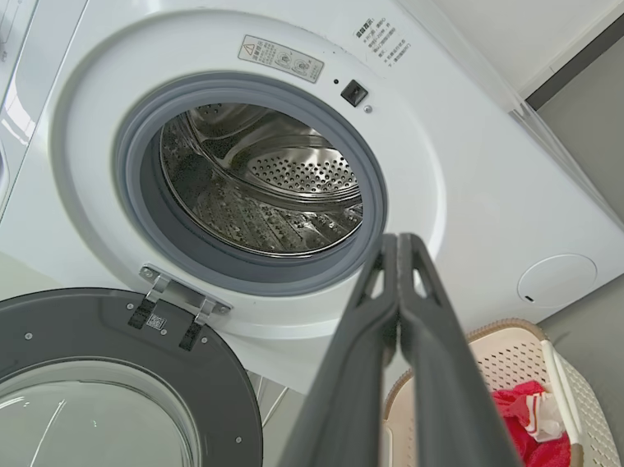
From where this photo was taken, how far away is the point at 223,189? I'd estimate 932 mm.
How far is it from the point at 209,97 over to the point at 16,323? approx 364 mm
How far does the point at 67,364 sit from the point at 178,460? Around 188 mm.
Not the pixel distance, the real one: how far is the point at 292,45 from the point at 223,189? Estimated: 557 mm.
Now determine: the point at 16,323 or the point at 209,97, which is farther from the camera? The point at 16,323 is farther.
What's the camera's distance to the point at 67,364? It's about 562 mm away.
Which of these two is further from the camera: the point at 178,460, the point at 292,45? The point at 178,460 is further.
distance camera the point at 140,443 Depth: 569 mm.
